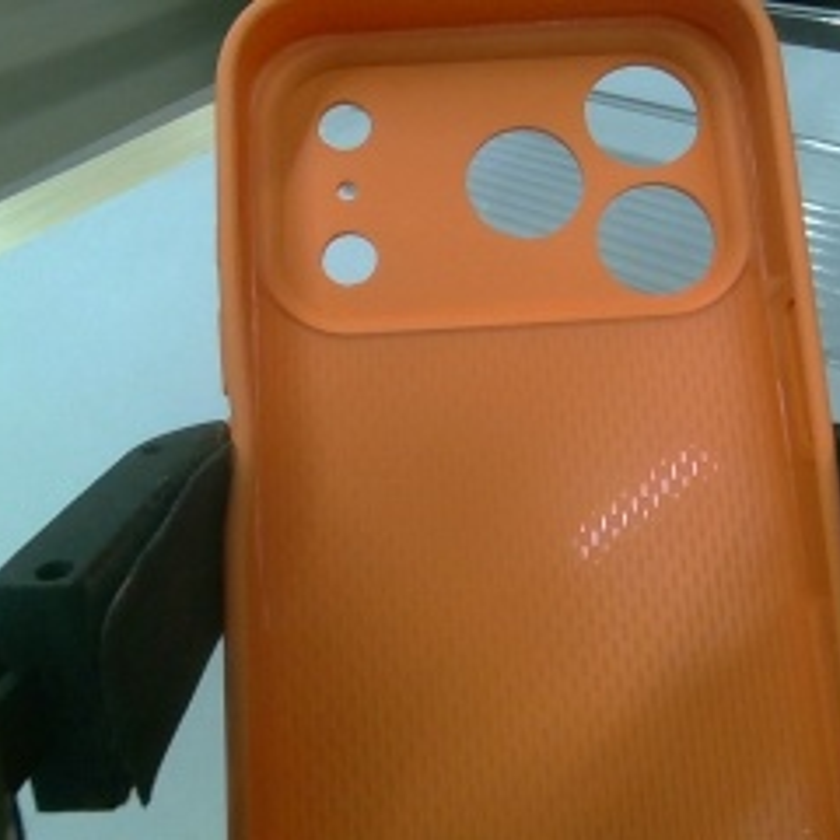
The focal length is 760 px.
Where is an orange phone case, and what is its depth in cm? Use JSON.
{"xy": [540, 638], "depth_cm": 8.6}
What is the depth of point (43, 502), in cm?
23.7
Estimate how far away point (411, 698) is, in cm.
8.5
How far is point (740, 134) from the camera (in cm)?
9.3
